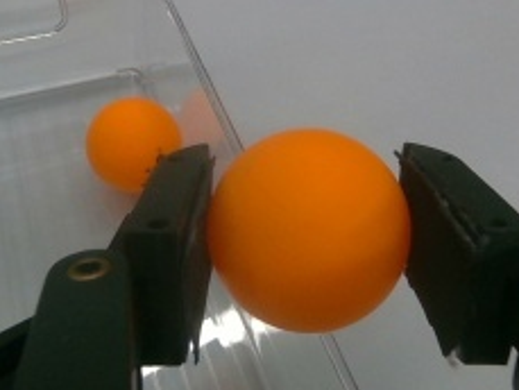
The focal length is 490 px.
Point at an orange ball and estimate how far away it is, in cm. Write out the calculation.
Pixel: (132, 137)
Opposite edges: (98, 175), (160, 106)
Size in the image = √((160 - 98)² + (175 - 106)²) = 93 px
Physical size ≈ 3.8 cm
Depth = focal length × physical size / size in the image = 490 × 3.8 / 93 = 20.0 cm
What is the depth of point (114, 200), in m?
0.23
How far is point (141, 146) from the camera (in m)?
0.20
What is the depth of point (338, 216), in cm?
8.0
